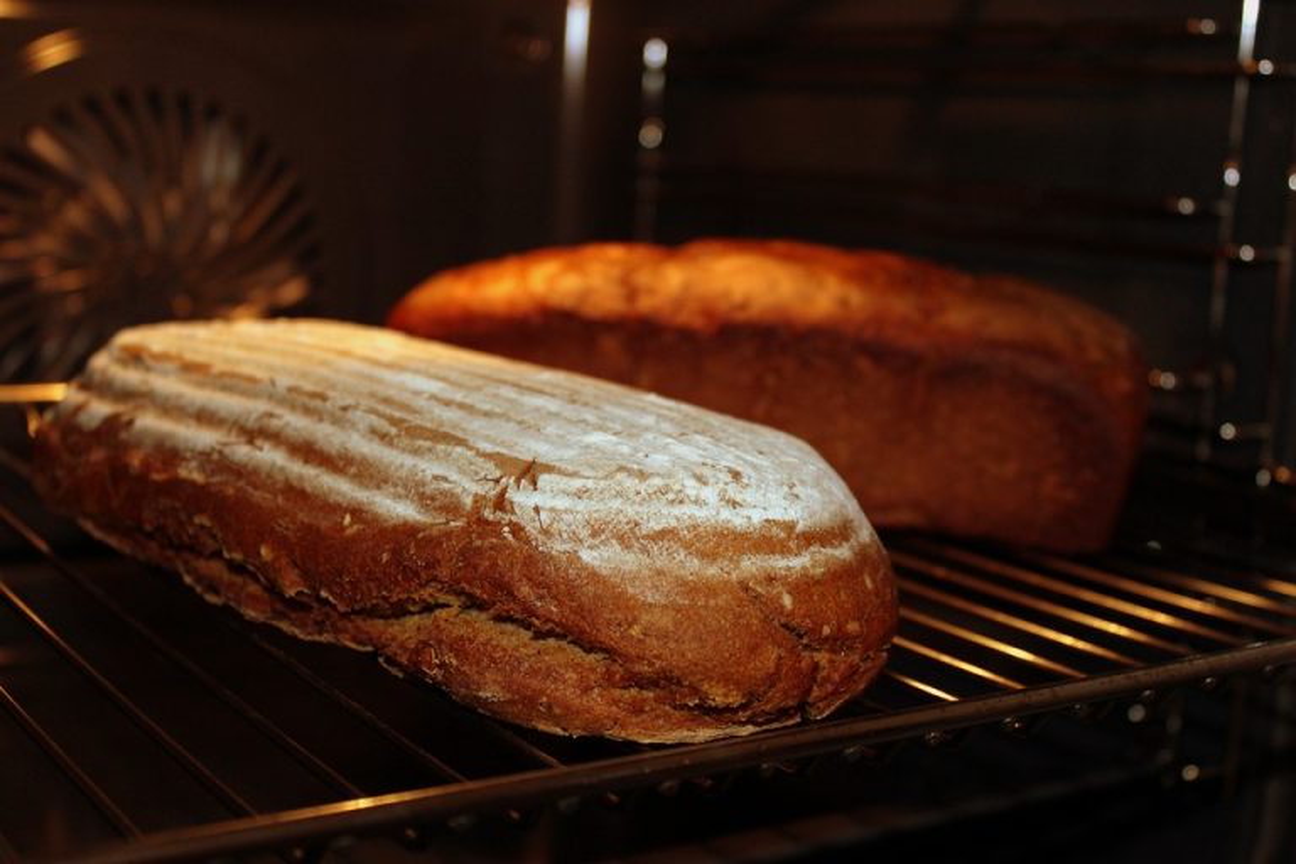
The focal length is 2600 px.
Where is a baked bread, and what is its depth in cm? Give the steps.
Position in the image: (480, 523)
Edge pixels: (48, 415), (891, 631)
Size in pixels = √((891 - 48)² + (631 - 415)²) = 870 px
True size ≈ 25.0 cm
Distance = focal length × true size / size in pixels = 2600 × 25.0 / 870 = 74.7 cm
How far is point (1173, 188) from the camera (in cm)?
95.0
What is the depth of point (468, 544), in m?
0.725
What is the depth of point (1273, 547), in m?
0.903
